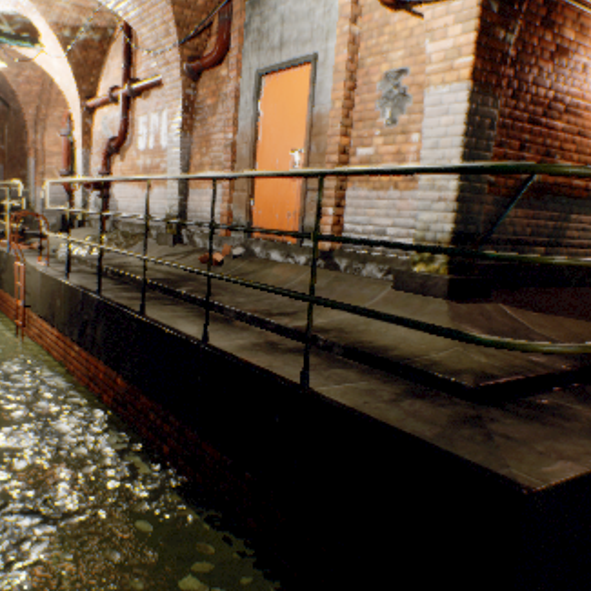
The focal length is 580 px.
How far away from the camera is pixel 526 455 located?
2.84 metres

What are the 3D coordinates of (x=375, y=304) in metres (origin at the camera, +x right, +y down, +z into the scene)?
(0.72, 0.08, 5.49)

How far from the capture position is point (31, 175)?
16994 millimetres

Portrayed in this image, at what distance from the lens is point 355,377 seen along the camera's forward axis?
3940mm

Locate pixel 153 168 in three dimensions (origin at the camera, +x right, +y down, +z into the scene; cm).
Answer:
(-264, -235, 1049)

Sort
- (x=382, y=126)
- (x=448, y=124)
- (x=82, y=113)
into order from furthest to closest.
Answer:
(x=82, y=113)
(x=382, y=126)
(x=448, y=124)

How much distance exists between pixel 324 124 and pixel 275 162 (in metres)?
1.01

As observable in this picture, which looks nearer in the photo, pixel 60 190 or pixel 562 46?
pixel 562 46

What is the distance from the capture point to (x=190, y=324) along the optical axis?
522 centimetres

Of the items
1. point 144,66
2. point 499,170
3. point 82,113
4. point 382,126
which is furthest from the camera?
point 82,113

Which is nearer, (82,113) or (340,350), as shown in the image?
(340,350)

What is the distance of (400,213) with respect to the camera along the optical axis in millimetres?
5918

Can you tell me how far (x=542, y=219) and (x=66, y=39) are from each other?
10054 mm

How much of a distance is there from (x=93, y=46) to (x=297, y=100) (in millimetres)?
7177

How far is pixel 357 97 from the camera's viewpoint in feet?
20.9

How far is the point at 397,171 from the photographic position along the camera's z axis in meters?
2.97

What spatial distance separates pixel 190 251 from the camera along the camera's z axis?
878 centimetres

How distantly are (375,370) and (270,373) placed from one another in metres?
0.81

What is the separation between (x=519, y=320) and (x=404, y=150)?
196 cm

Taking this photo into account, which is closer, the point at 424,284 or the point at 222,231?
the point at 424,284

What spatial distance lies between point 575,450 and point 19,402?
936 centimetres

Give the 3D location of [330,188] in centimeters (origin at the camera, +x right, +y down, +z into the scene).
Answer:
(35, -119, 648)

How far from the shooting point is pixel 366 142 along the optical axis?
627cm
